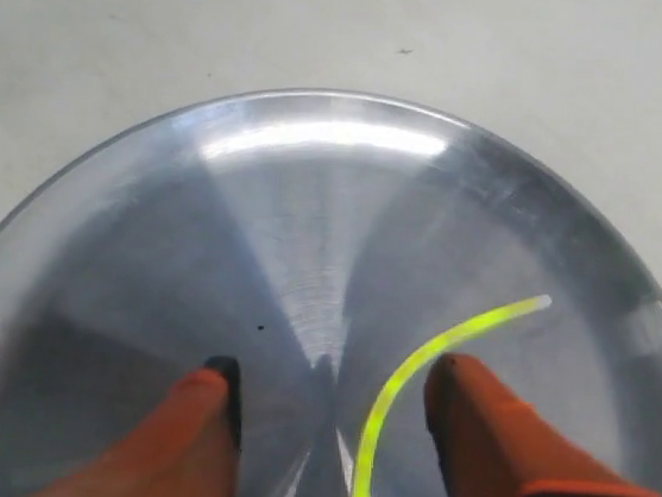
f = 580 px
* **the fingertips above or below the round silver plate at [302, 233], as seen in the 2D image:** below
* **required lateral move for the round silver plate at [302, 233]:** left
